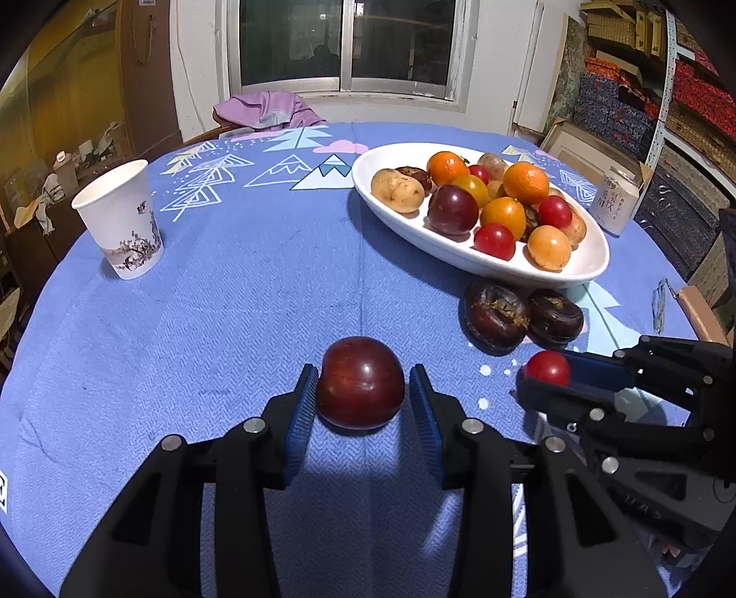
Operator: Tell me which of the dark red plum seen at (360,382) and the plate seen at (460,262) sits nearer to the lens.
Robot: The dark red plum
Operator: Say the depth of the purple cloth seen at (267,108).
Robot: 0.791 m
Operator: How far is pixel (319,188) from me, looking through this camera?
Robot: 0.273 m
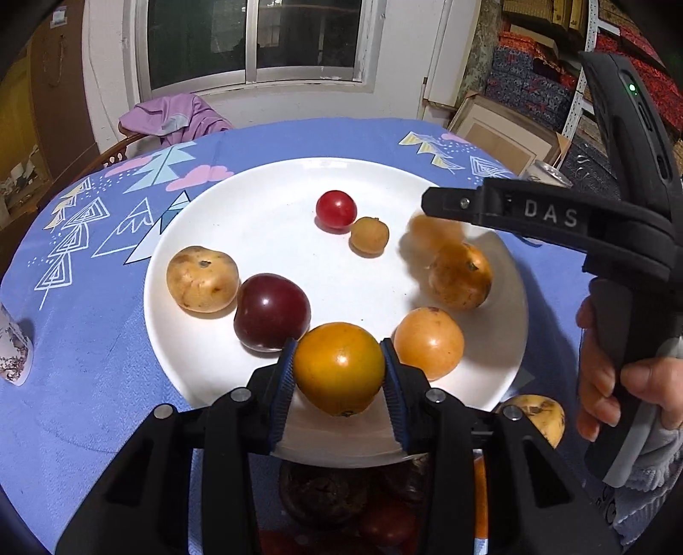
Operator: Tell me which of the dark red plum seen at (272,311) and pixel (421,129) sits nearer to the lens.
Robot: The dark red plum seen at (272,311)
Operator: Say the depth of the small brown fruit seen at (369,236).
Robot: 0.183 m
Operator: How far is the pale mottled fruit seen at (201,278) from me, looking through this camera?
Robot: 0.129 m
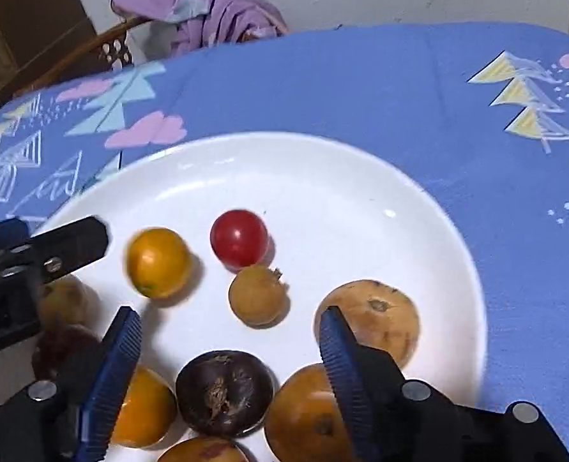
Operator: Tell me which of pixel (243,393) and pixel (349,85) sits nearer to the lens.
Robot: Pixel (243,393)
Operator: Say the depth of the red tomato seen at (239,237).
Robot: 0.199 m
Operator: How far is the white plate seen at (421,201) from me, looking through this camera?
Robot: 0.192 m
